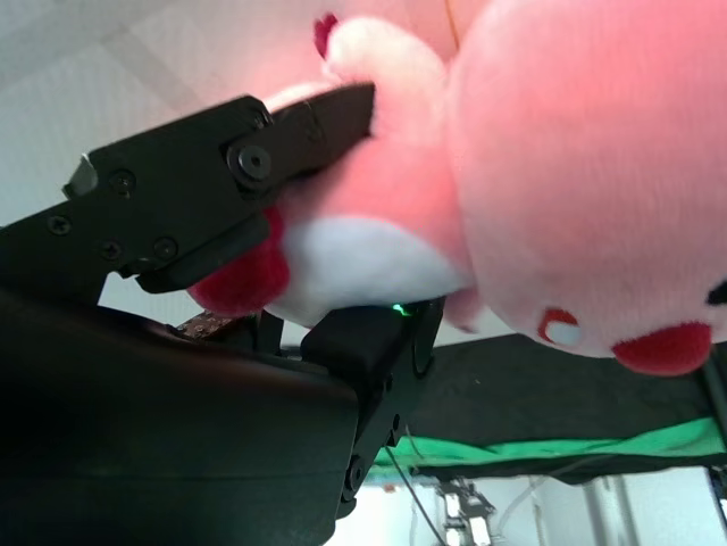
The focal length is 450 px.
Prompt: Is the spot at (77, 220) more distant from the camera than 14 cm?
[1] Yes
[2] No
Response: [2]

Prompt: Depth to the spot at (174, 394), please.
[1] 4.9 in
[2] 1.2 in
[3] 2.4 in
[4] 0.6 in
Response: [3]

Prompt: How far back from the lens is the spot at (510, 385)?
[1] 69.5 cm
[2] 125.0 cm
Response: [1]

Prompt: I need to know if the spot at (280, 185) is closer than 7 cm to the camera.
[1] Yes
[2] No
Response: [2]

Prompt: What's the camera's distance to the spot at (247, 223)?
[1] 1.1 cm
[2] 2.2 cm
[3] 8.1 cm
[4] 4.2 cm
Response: [3]

